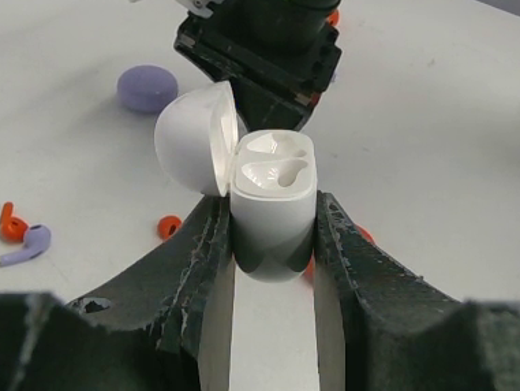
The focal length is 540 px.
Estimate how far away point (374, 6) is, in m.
0.647
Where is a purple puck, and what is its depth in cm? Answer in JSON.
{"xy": [148, 88], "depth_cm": 43.3}
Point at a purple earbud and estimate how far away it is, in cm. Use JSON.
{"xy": [26, 245], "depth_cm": 32.2}
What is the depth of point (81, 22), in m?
0.526
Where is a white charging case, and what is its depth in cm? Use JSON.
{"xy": [275, 197], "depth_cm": 11.8}
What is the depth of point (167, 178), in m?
0.387
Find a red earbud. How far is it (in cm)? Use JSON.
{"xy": [11, 220], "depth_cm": 32.8}
